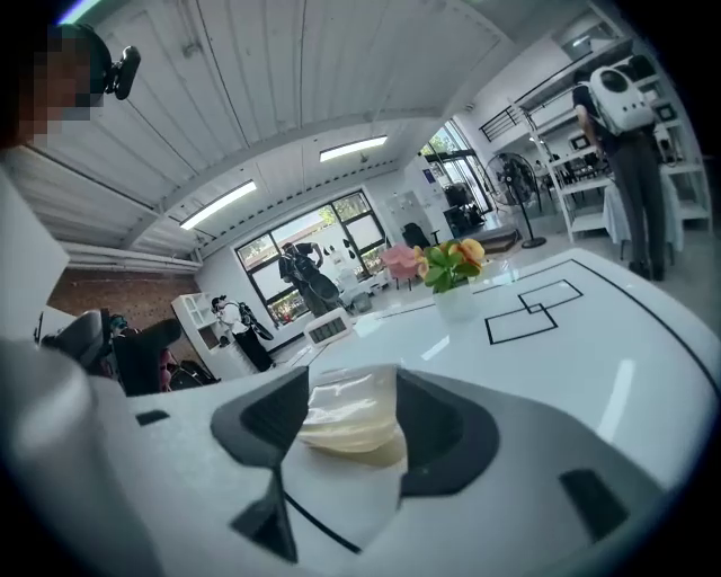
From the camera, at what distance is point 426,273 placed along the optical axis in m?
0.249

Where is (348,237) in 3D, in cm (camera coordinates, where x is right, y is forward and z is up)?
(-11.9, 383.1, 117.4)

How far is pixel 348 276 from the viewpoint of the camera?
11.355ft

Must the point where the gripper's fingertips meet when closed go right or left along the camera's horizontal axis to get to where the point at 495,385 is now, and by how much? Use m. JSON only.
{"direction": "right", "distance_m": 0.152}

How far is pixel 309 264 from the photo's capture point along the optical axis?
2.367 meters

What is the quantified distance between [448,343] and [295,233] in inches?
150.42

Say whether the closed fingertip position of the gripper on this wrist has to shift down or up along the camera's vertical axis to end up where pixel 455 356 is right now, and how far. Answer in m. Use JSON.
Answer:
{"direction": "down", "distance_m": 0.040}

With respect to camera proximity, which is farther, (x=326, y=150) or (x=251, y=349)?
(x=251, y=349)

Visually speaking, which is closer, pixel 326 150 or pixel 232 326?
pixel 326 150

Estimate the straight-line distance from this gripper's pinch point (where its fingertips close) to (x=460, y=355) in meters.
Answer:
0.181

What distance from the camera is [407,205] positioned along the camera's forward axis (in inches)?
145.46

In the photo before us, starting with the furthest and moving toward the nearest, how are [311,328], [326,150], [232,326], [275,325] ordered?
[275,325], [232,326], [326,150], [311,328]

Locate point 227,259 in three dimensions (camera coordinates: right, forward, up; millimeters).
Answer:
(-2795, 3235, 627)

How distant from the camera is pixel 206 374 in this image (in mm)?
2304

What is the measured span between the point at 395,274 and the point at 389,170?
9.304ft

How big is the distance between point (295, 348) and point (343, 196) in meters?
3.511

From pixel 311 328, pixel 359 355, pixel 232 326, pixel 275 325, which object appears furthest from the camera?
pixel 275 325

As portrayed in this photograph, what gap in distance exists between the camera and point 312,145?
2140 mm

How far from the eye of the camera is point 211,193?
6.121 ft

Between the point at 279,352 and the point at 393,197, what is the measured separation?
430.3cm

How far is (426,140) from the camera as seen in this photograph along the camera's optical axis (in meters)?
2.701

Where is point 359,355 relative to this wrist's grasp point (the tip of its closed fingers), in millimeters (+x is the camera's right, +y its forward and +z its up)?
(20, 235, -88)

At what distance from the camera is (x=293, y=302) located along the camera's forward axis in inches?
148.64

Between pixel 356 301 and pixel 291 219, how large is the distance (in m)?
2.300

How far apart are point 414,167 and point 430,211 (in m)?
1.273

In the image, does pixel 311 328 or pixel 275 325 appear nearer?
pixel 311 328

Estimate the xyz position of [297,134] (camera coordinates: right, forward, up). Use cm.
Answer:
(-72.1, 170.5, 198.8)
